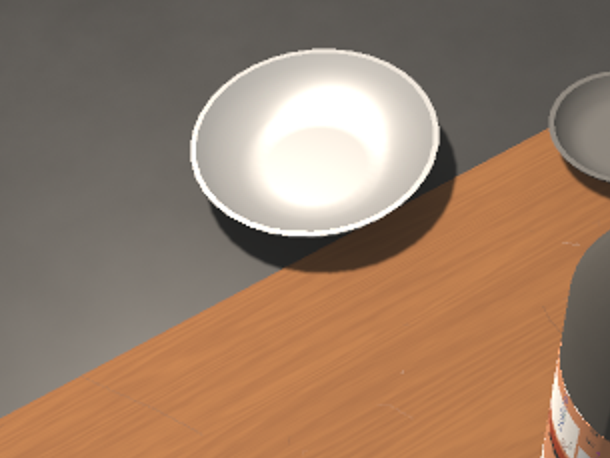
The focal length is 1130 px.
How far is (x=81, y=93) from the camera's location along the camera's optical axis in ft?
2.338

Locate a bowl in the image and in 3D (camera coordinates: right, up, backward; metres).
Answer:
(315, 143), at (0.005, 0.050, -0.661)

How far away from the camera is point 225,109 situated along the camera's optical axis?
0.660 metres

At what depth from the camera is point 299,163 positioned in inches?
25.73

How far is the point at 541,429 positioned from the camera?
0.547m

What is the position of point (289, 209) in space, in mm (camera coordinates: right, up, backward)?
(-9, 11, -634)

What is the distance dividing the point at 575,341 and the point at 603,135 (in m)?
0.303

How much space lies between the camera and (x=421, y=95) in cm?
64.2

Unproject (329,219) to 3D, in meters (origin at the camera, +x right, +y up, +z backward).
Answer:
(0.013, 0.006, -0.625)

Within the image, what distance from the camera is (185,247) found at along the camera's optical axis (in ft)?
2.071

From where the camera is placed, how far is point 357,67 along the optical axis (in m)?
0.668

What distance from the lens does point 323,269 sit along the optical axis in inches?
24.11
